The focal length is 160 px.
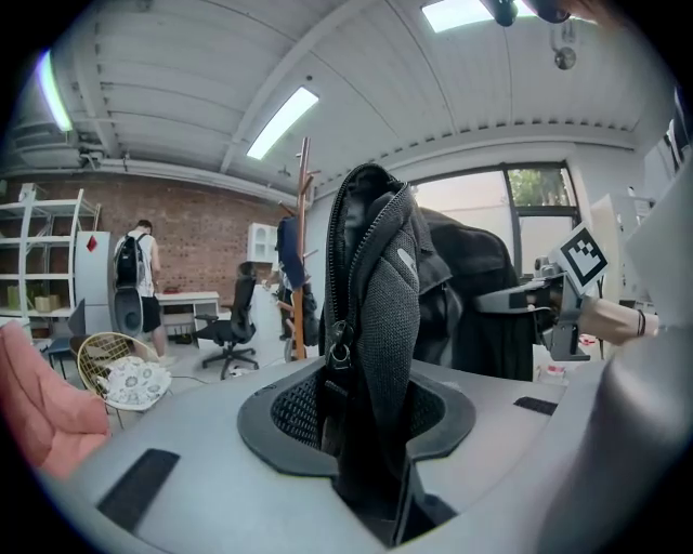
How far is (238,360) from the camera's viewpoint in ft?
5.061

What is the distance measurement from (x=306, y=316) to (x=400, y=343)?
637 millimetres

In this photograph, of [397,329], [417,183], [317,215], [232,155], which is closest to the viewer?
[397,329]

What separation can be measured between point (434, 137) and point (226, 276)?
3714 mm

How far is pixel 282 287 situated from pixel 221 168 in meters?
2.128

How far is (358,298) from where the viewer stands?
81 millimetres

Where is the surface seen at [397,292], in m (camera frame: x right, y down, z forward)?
(0.023, 0.008, 0.075)

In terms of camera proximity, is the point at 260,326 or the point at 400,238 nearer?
the point at 400,238

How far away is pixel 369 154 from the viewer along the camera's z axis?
2.088 m

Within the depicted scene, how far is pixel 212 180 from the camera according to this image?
1851mm

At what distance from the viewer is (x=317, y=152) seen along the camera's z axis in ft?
6.676

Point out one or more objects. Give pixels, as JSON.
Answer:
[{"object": "zipper", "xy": [340, 333]}]

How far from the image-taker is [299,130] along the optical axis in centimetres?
158.0

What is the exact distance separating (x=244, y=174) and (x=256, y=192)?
427mm

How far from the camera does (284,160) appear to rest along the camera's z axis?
85.47 inches

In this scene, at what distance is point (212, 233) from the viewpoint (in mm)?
2156

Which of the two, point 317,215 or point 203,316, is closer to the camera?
point 203,316

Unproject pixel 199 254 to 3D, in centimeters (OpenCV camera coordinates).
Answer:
(-233.9, -34.3, 202.2)
